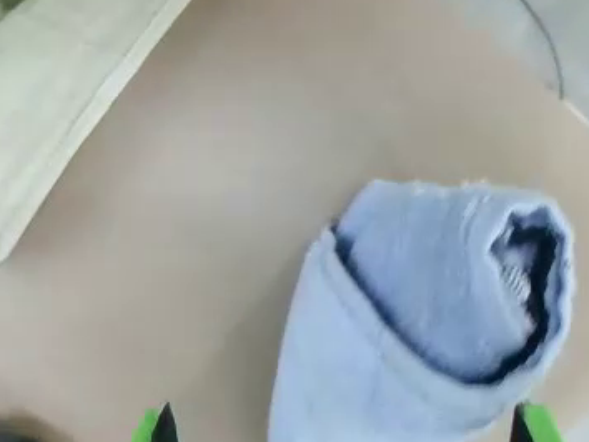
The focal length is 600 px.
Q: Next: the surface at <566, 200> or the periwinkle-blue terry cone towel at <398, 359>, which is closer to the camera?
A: the periwinkle-blue terry cone towel at <398, 359>
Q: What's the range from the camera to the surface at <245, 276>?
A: 31.6 cm
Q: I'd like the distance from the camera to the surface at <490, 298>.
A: 12.1 cm
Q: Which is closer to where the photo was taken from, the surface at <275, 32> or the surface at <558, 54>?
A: the surface at <275, 32>
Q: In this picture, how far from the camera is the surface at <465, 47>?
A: 29.6 cm
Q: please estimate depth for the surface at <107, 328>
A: 32.6 cm
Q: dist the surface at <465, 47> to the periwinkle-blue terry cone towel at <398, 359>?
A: 19.8 cm
